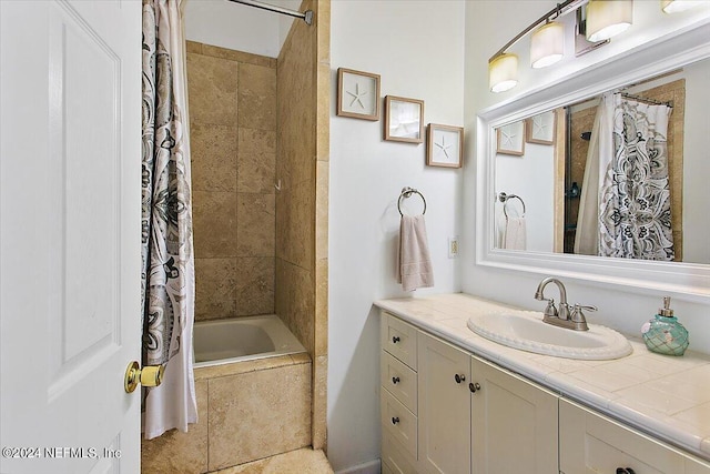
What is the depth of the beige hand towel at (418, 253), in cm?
178.6
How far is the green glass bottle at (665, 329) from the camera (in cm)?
103.5
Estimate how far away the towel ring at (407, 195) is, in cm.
187.5
